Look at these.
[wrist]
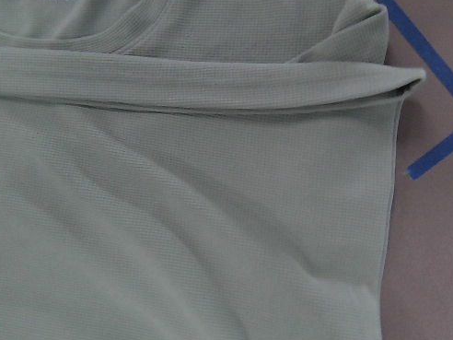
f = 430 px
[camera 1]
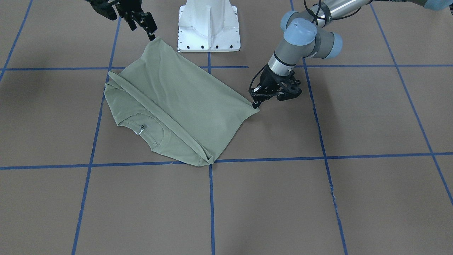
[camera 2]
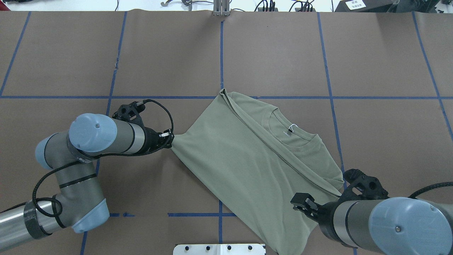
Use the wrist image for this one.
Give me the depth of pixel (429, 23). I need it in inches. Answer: 11.0
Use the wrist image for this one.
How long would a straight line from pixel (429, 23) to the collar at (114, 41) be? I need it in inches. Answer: 8.6
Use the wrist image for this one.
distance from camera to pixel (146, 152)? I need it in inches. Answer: 12.2
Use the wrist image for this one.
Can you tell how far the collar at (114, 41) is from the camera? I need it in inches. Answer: 12.3
